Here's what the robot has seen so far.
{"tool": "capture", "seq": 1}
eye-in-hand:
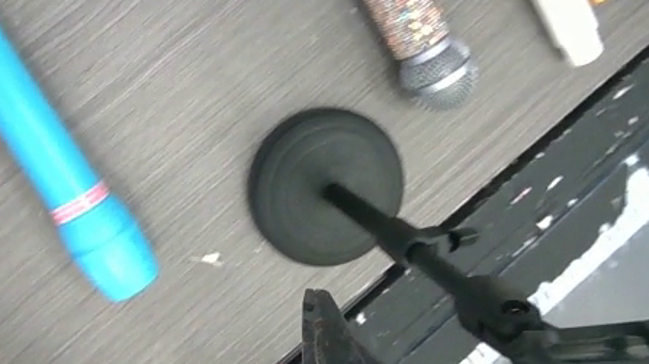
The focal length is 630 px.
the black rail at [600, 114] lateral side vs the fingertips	right
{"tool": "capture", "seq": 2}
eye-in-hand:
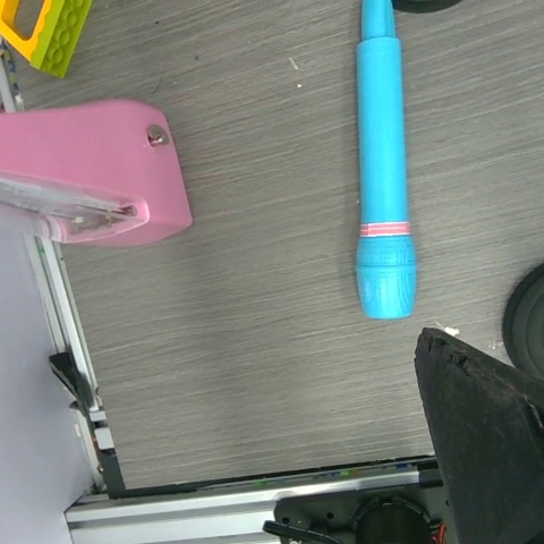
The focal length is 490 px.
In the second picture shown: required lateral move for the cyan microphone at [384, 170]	right
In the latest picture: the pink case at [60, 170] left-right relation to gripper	left
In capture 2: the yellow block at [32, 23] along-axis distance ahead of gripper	0.347 m
